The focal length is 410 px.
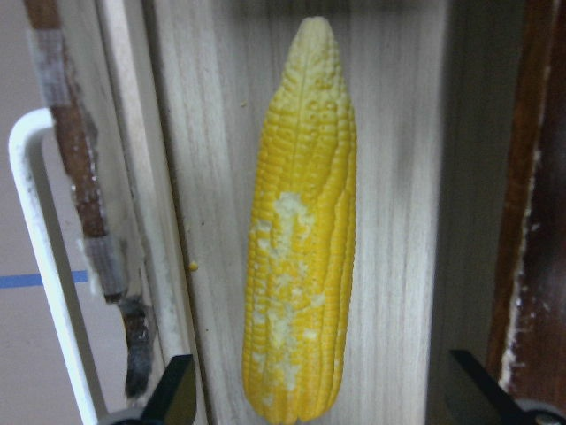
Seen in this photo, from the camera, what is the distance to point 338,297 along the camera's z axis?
0.589ft

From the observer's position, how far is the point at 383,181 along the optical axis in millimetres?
212

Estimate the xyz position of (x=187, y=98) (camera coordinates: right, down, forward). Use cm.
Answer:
(-4.5, -5.2, 18.6)

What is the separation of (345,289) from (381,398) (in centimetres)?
11.2

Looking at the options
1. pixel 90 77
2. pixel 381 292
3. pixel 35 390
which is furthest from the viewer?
pixel 35 390

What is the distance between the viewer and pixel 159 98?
18.5 centimetres

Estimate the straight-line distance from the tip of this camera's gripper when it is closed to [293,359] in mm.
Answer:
22

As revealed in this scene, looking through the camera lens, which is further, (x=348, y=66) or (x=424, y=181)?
(x=424, y=181)

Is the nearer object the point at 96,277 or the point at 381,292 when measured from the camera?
the point at 96,277

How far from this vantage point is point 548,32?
4.55 inches

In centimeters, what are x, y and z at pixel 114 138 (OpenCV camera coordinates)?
(-5.9, -2.6, 14.2)

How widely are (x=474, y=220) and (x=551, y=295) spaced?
3.33 inches

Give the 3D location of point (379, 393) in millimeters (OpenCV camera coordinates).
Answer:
(58, 110, 252)

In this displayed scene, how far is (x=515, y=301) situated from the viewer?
0.141 m

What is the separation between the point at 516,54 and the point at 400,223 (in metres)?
0.109

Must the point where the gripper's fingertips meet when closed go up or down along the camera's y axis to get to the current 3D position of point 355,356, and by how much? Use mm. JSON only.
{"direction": "down", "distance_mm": 26}

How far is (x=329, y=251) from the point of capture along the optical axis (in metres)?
0.171

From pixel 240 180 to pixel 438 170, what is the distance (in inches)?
4.02

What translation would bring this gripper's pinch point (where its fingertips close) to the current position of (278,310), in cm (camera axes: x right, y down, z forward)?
(-1.6, -1.6, 1.5)

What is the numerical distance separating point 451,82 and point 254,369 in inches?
6.54

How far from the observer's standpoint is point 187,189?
0.198 m

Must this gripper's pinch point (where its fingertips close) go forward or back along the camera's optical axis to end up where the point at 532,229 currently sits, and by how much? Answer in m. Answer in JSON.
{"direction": "back", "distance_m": 0.028}

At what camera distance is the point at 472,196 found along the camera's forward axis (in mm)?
218

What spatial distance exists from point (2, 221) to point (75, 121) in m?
0.237

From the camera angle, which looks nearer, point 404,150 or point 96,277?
point 96,277

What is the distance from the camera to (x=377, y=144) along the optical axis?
206 mm

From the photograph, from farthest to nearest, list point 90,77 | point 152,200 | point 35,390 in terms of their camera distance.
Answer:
point 35,390 → point 152,200 → point 90,77
